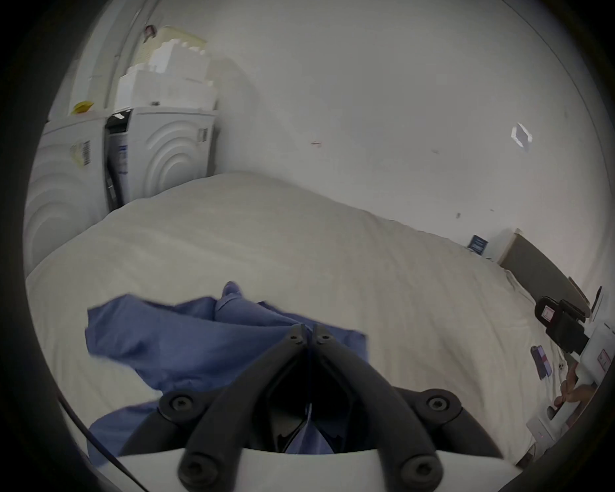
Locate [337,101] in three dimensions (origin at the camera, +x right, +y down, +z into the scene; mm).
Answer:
(154, -759, 785)

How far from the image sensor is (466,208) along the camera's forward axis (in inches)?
35.56

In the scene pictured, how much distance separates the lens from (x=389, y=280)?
461mm

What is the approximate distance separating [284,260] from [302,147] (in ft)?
2.560

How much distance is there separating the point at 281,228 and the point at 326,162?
614mm

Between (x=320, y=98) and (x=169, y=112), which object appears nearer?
(x=169, y=112)

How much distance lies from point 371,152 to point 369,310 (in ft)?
2.808

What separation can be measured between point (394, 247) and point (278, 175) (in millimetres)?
759

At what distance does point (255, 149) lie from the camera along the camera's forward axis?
0.987m

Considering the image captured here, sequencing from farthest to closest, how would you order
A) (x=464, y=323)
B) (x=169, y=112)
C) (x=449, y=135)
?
(x=449, y=135), (x=169, y=112), (x=464, y=323)

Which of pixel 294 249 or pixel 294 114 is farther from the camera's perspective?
pixel 294 114

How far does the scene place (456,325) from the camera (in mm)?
360

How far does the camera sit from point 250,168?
1.047m

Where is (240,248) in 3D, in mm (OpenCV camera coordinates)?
(-154, 6, 417)

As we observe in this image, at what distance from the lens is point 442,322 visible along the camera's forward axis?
14.39 inches

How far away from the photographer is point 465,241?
100.4cm

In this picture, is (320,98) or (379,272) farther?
(320,98)

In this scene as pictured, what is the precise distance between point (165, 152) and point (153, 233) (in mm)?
504

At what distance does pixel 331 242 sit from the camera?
54.9 cm

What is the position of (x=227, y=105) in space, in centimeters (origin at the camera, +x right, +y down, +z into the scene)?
(-49.1, -85.5, 86.7)

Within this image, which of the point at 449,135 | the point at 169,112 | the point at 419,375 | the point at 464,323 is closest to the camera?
the point at 419,375

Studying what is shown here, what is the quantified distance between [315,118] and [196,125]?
62.1cm

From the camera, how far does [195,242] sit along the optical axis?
1.262 ft
